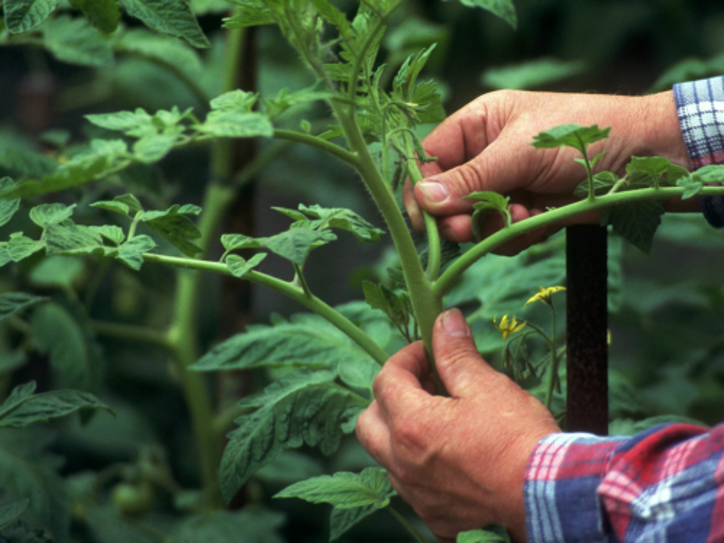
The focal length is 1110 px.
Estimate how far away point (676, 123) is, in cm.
79.4
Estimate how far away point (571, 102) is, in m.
0.798
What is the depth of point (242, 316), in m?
1.047
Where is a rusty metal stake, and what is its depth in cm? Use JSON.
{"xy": [587, 329], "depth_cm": 67.1}
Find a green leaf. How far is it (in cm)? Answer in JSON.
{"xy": [285, 346], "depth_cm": 80.7}
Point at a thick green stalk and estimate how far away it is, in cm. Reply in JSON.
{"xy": [396, 229], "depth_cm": 65.9}
